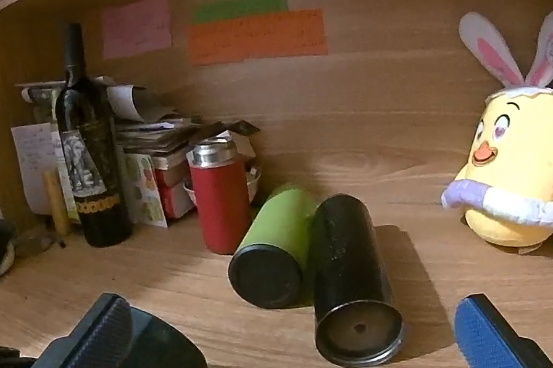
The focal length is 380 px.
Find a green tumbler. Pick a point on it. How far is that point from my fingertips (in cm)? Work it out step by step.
Where the fingertips would meet: pixel (295, 295), depth ≈ 12.9 cm
Green tumbler: pixel (267, 265), depth ≈ 32.0 cm
Forward = object depth - fingertip depth = 32.0 - 12.9 = 19.1 cm
Right of the fingertips ≈ -2.2 cm
Down from the fingertips ≈ 2.7 cm
Total distance = √(forward² + right² + down²) = √(19.1² + (-2.2)² + 2.7²) = 19.4 cm
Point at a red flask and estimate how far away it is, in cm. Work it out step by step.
Pixel: (219, 181)
Edges: (196, 201), (247, 191)
Span in pixels = √((247 - 196)² + (201 - 191)²) = 52 px
Real span ≈ 5.9 cm
Distance = focal length × real span / span in pixels = 380 × 5.9 / 52 = 43.1 cm
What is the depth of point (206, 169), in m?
0.402
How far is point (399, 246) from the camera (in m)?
0.421
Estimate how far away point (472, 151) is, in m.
0.399
